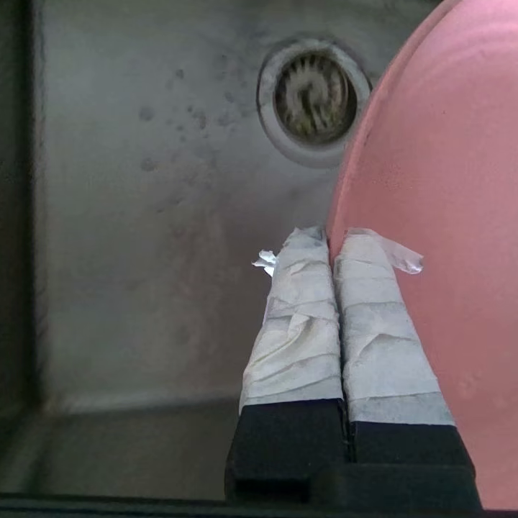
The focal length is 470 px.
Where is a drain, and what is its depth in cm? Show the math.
Pixel: (313, 83)
Edges: (283, 153), (333, 42)
Size in pixels = sqrt((333 - 283)^2 + (153 - 42)^2) = 122 px
Actual size: about 11.7 cm
Distance = focal length * actual size / size in pixels = 470 * 11.7 / 122 = 45.1 cm
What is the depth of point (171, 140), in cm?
39.1
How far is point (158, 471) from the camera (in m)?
0.309
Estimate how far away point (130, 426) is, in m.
0.355
